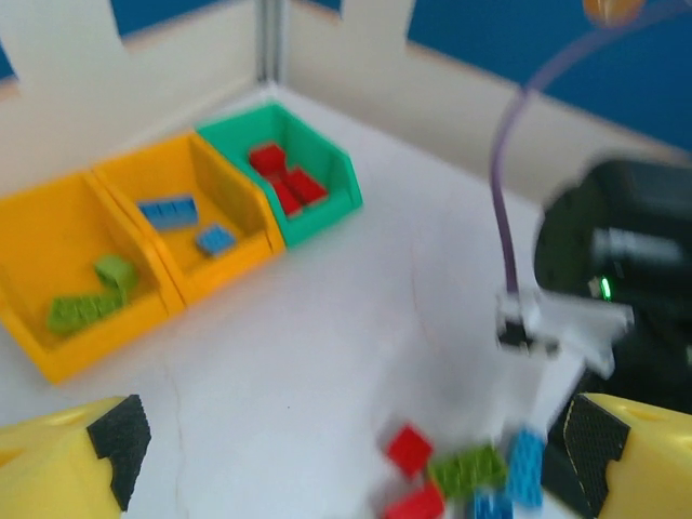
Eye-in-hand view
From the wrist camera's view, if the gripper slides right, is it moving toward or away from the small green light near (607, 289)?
toward
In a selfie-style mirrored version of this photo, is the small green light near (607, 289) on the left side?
yes
